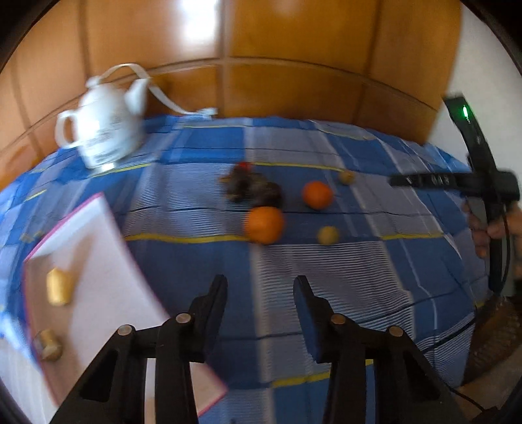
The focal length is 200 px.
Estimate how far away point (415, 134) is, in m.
0.514
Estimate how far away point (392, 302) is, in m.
0.180
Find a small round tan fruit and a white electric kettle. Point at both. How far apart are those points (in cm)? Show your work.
Small round tan fruit: at (329, 234), depth ≈ 22.1 cm
White electric kettle: at (107, 125), depth ≈ 25.1 cm
Offset in the image plane ≈ 40.5 cm
Depth offset = 25.1 - 22.1 = 3.0 cm
Straight-line distance = √(offset in the image plane² + depth offset²) = √(40.5² + 3.0²) = 40.6 cm
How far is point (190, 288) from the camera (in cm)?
18.3
